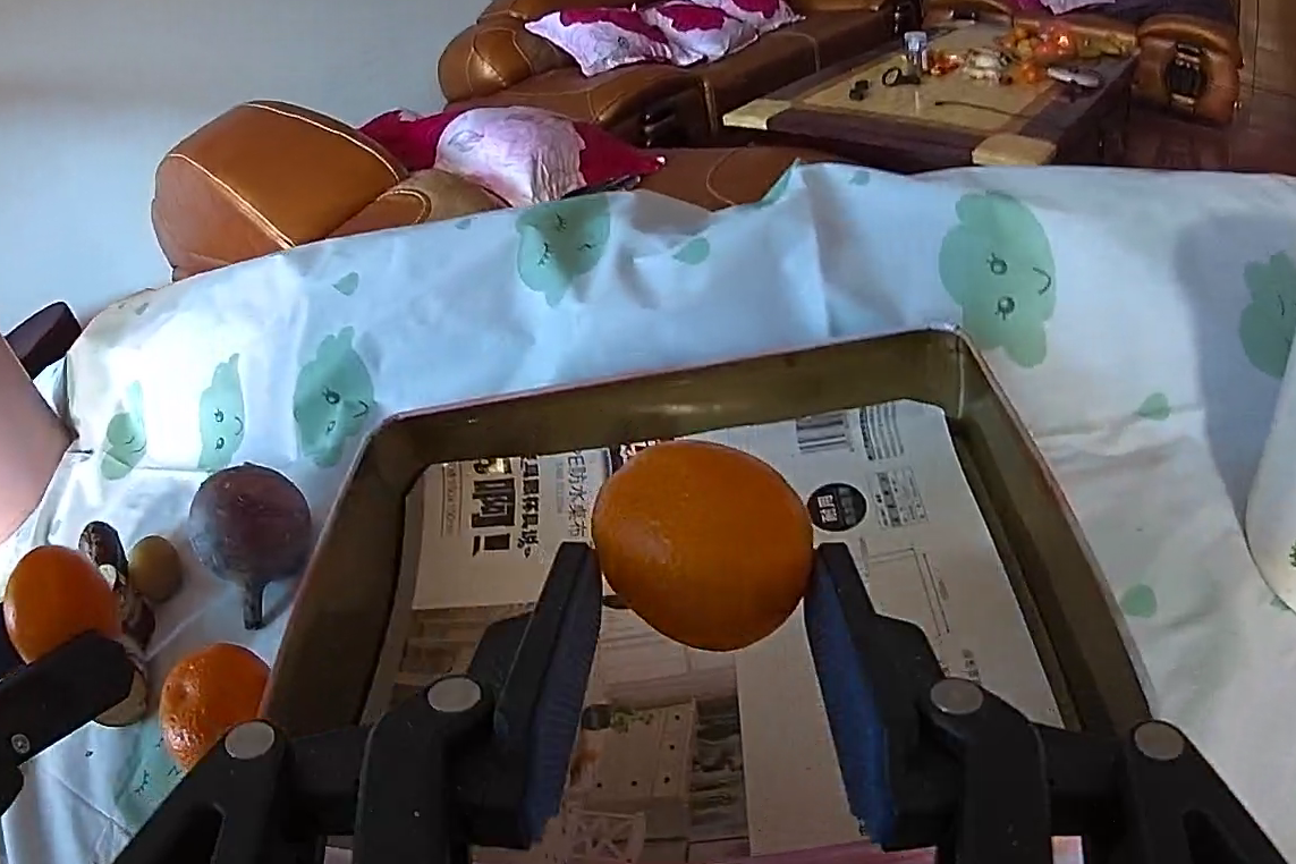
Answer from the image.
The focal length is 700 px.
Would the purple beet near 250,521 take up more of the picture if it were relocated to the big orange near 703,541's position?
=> yes
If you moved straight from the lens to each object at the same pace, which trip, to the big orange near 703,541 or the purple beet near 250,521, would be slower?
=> the purple beet
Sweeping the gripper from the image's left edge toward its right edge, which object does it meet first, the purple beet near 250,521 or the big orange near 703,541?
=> the purple beet
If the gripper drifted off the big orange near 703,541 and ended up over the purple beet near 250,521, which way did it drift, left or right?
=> left
